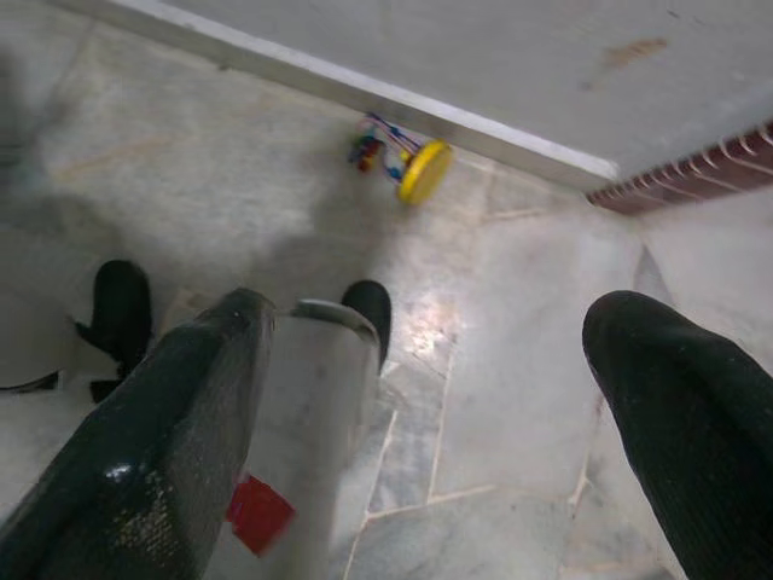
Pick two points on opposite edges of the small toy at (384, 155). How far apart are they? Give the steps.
Real span ≈ 12.0 cm
Edges: (354, 144), (441, 178)
Span in pixels = √((441 − 354)² + (178 − 144)²) = 93 px
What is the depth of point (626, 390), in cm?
8.6
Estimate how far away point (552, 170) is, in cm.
58.6
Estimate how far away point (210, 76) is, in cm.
62.7
